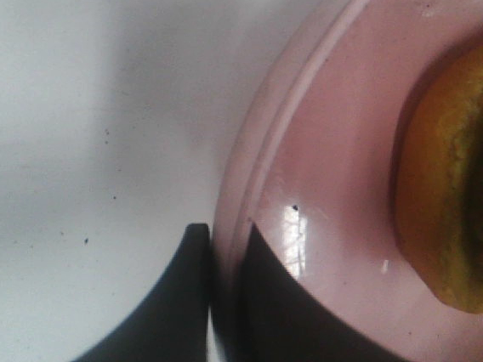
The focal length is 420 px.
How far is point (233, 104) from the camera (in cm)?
14.9
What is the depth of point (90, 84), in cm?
12.8
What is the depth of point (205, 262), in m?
0.094
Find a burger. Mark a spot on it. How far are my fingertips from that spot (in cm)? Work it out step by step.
Where the fingertips would meet: pixel (211, 252), depth ≈ 12.0 cm
Burger: pixel (445, 200), depth ≈ 13.1 cm
Forward = object depth - fingertip depth = 13.1 - 12.0 = 1.1 cm
Right of the fingertips ≈ 7.1 cm
Down from the fingertips ≈ -1.3 cm
Distance = √(forward² + right² + down²) = √(1.1² + 7.1² + (-1.3)²) = 7.3 cm
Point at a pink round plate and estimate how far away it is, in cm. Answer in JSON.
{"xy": [338, 167], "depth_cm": 13.5}
